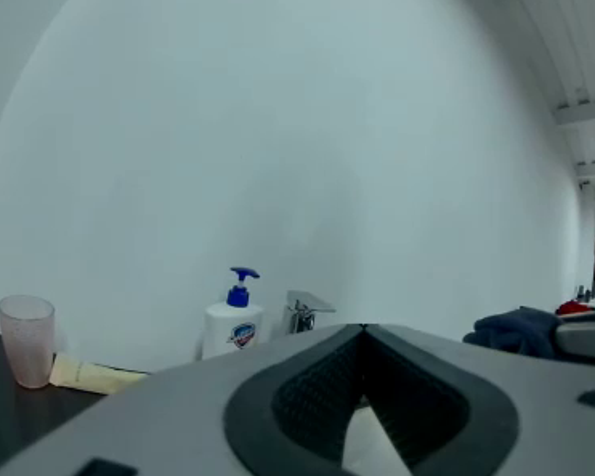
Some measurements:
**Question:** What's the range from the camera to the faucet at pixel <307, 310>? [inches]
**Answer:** 14.4 inches

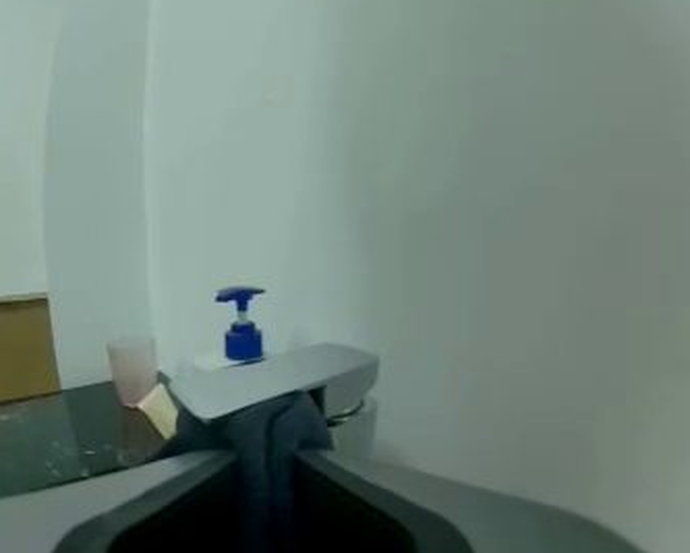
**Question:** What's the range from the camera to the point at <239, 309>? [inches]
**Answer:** 8.9 inches

